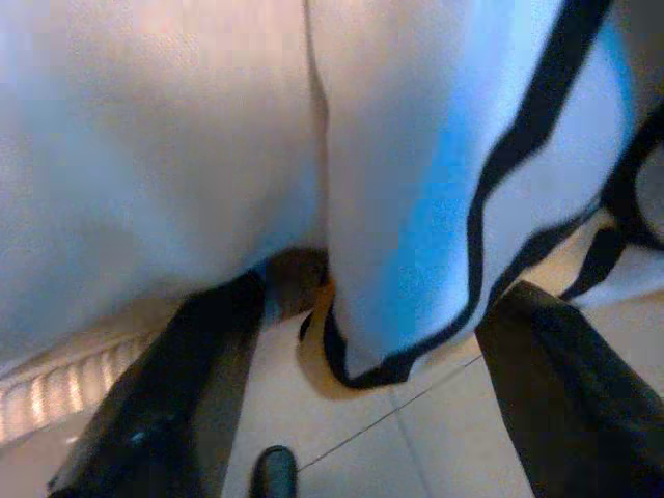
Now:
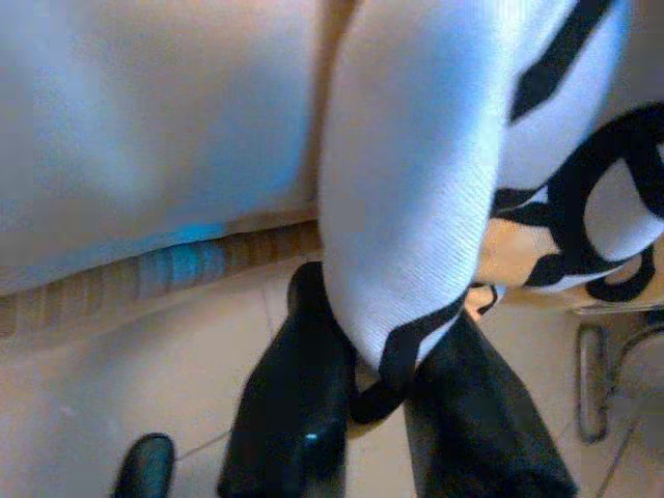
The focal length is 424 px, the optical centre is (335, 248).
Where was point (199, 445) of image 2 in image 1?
[318, 460]
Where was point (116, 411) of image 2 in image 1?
[240, 431]
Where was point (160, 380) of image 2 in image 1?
[275, 400]
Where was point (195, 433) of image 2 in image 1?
[312, 448]
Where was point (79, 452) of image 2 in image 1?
hidden
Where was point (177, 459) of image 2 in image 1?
[299, 474]
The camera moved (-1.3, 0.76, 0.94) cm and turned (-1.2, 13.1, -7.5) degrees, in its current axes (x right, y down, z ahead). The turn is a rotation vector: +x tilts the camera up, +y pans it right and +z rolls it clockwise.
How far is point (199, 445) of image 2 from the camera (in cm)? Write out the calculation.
Same point in image 1: (318, 460)
Lens distortion: small
With the camera's turn undone = (318, 460) rotated by (1.2, -13.1, 7.5) degrees = (191, 447)
Parallax in x = 191 - 199 = -8 px, too small to triangulate
Depth: about 55.3 cm
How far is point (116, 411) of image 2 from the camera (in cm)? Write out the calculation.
Same point in image 1: (240, 431)
Lens distortion: small
With the camera's turn undone = (240, 431) rotated by (1.2, -13.1, 7.5) degrees = (107, 415)
Parallax in x = 107 - 116 = -9 px, too small to triangulate
Depth: about 49.1 cm
